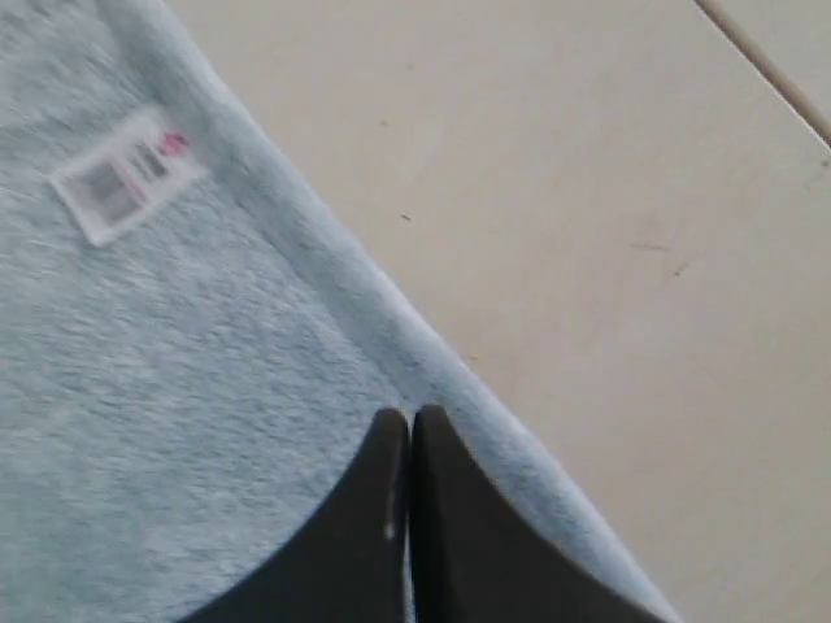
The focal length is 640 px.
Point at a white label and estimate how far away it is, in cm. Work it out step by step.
Pixel: (127, 174)
Edges: (73, 217), (181, 135)
Span in the image = √((181 - 73)² + (217 - 135)²) = 136 px
True span ≈ 5.2 cm
Distance = focal length × true span / span in the image = 640 × 5.2 / 136 = 24.5 cm
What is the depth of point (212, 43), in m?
0.251
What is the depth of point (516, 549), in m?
0.073
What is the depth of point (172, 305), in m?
0.239
